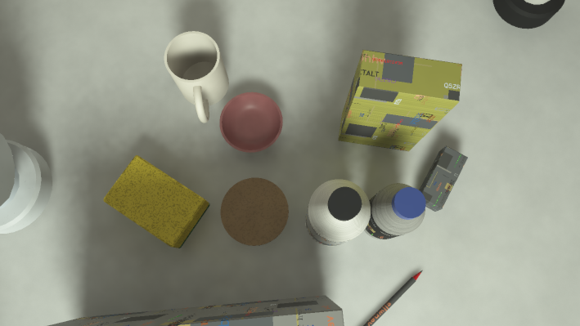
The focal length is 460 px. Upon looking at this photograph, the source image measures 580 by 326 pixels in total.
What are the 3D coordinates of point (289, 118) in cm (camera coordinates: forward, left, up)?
(61.3, 0.1, 6.0)

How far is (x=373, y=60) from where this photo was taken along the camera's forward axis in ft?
1.411

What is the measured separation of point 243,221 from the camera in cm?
57.9

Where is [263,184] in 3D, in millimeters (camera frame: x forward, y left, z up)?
(590, 34, -27)

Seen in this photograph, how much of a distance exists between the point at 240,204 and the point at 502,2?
0.443 meters

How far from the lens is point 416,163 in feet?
1.967

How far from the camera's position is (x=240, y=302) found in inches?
22.12

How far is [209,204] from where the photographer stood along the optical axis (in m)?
0.583

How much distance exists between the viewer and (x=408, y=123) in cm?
49.9

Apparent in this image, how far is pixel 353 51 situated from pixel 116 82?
32.6cm

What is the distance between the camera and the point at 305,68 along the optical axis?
0.629 m

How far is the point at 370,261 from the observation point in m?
0.572

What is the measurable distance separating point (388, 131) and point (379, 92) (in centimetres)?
11.3

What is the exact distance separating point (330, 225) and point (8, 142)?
1.360ft

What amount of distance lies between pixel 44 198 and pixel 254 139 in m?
0.272

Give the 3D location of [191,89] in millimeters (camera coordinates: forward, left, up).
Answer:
(559, 120, 89)

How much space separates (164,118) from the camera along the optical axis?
0.614 metres

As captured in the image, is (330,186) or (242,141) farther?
(242,141)

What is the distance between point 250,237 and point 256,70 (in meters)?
0.225
